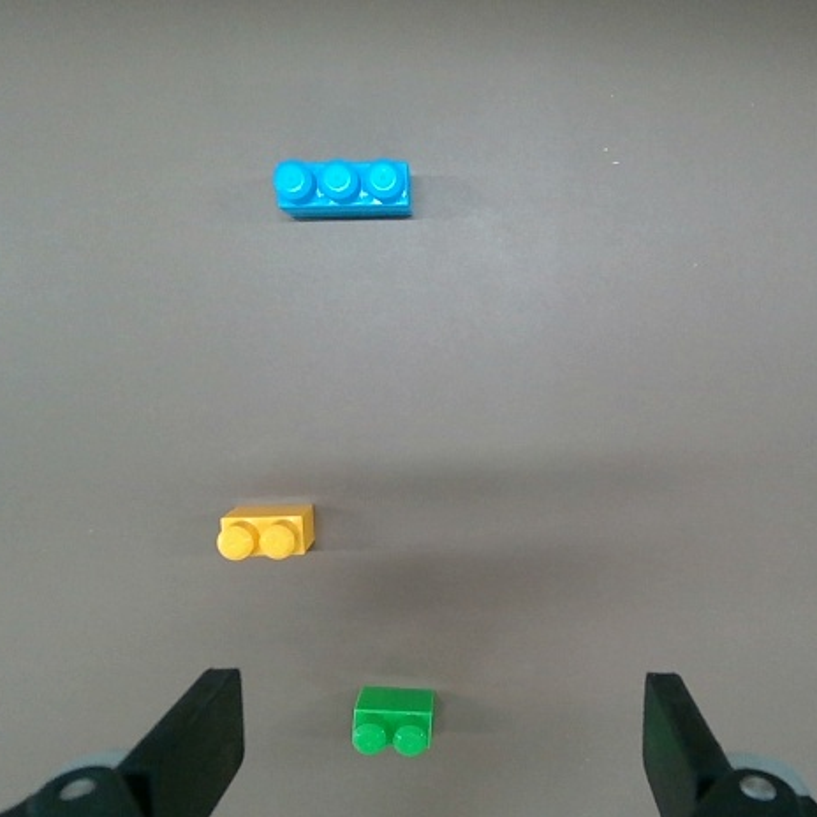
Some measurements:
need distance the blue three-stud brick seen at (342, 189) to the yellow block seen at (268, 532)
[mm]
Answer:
254 mm
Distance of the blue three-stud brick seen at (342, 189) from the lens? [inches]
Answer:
18.9 in
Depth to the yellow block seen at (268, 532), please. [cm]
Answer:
50.5 cm
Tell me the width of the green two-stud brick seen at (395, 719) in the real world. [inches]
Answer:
2.6 in
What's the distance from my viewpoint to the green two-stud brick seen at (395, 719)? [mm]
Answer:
549 mm
